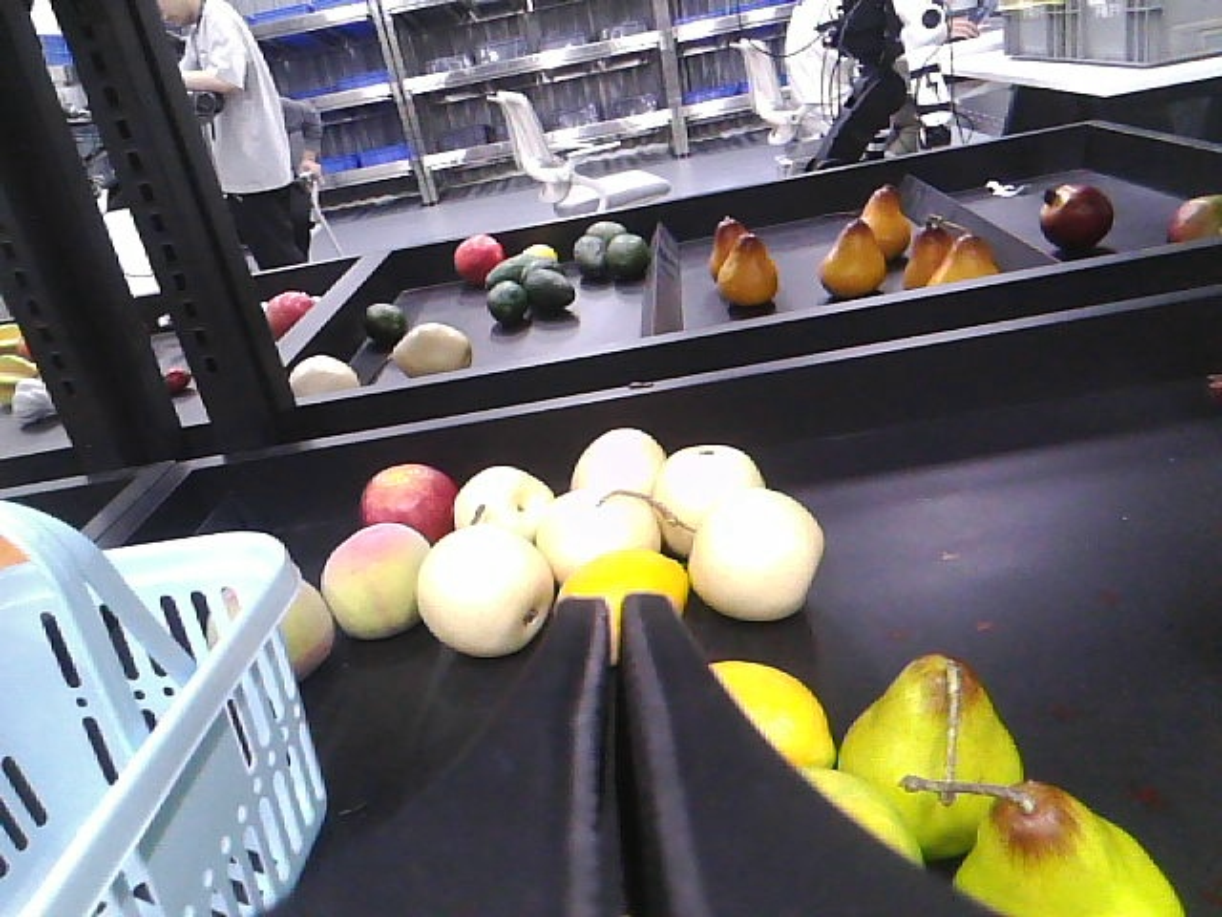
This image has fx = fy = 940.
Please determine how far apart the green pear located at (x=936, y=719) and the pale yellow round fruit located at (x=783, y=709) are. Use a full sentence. A straight line from the green pear located at (x=936, y=719) to the pale yellow round fruit located at (x=783, y=709) would be 73 mm long.
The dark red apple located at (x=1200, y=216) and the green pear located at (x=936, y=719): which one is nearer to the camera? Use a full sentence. Between the dark red apple located at (x=1200, y=216) and the green pear located at (x=936, y=719), the lens is nearest to the green pear.
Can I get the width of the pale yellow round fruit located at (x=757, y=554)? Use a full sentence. The breadth of the pale yellow round fruit located at (x=757, y=554) is about 73 mm.
